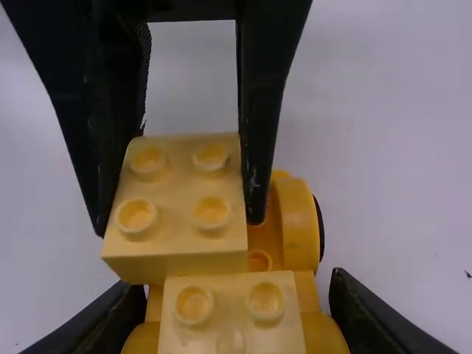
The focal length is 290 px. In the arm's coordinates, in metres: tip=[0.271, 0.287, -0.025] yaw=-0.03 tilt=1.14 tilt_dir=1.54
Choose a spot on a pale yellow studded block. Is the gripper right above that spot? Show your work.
Pale yellow studded block: pixel (231, 318)
Where the gripper would land: (239, 286)
Error right in the image ≈ -0.001 m
Error up in the image ≈ -0.017 m
Image right, in the arm's axes = (cos(yaw), sin(yaw)) = (cos(-0.03), sin(-0.03)) = (1.000, -0.030)
Image up, in the arm's axes = (-sin(yaw), cos(yaw)) = (0.030, 1.000)
Move = error right × image right + error up × image up = -0.001 × (1.000, -0.030) + (-0.017) × (0.030, 1.000) = (-0.002, -0.017) m
Goal = tip + move = (0.271, 0.287) + (-0.002, -0.017) = (0.269, 0.270) m
Distance to move = √((-0.002)² + (-0.017)²) = 0.017 m
Lined up (within 0.02 m)? 0.017 < 0.02, so yes
